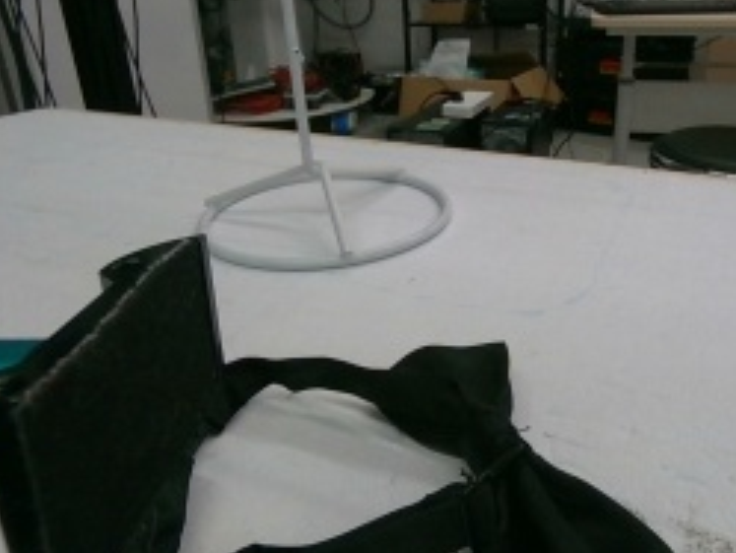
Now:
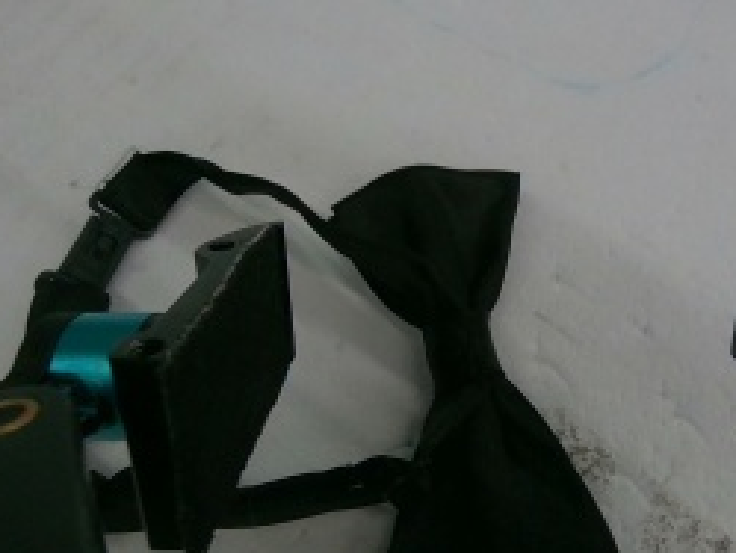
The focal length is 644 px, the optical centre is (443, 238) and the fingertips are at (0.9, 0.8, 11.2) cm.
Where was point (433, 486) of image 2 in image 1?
[497, 513]
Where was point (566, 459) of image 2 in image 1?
[600, 497]
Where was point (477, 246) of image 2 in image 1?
[486, 373]
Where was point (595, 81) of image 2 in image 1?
[540, 308]
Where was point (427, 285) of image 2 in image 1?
[455, 397]
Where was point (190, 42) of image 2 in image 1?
[241, 326]
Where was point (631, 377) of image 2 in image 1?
[633, 460]
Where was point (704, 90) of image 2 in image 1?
[618, 302]
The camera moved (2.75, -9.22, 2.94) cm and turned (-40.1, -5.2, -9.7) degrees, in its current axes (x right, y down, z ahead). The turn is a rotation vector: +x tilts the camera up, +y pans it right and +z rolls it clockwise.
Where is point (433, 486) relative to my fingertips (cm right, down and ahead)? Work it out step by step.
Match in image 1: (497, 513)
Lens distortion: small
Without the rotation = (497, 513) rotated by (40.1, 5.2, 9.7) degrees = (548, 54)
Disparity in y = 54 − 486 = -432 px
Pixels from centre = 54 − 238 = -184 px
Depth = (focal length × move down − pixels from centre × move ahead) / disparity = (644 × (-9.22) − (-184) × 2.94) / (-432) = (-5937.68 − (-540.96)) / (-432) = -5396.72 / (-432) = 12.5 cm
Right of the camera = (x − centre x) × depth / focal length = (433 − 443) × 12.5 / 644 = -0.2 cm
Down from the camera = (y − centre y) × depth / focal length = (486 − 238) × 12.5 / 644 = 4.8 cm
From the fingertips = (right, down, depth) − fingertips = (-0.2, 4.8, 12.5) − (0.9, 0.8, 11.2) = (-1.1, 4.0, 1.3) cm
Between the fingers? no
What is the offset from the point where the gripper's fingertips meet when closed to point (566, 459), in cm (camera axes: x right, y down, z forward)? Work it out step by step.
Match in image 1: (600, 497)
Lens distortion: small
Without the rotation = (600, 497) rotated by (40.1, 5.2, 9.7) degrees = (652, 57)
Disparity in y = 57 − 459 = -402 px
Pixels from centre = 57 − 238 = -181 px
Depth = (focal length × move down − pixels from centre × move ahead) / disparity = (644 × (-9.22) − (-181) × 2.94) / (-402) = (-5937.68 − (-532.14)) / (-402) = -5405.54 / (-402) = 13.4 cm
Right of the camera = (x − centre x) × depth / focal length = (566 − 443) × 13.4 / 644 = 2.6 cm
Down from the camera = (y − centre y) × depth / focal length = (459 − 238) × 13.4 / 644 = 4.6 cm
From the fingertips = (right, down, depth) − fingertips = (2.6, 4.6, 13.4) − (0.9, 0.8, 11.2) = (1.7, 3.8, 2.2) cm
Between the fingers? no
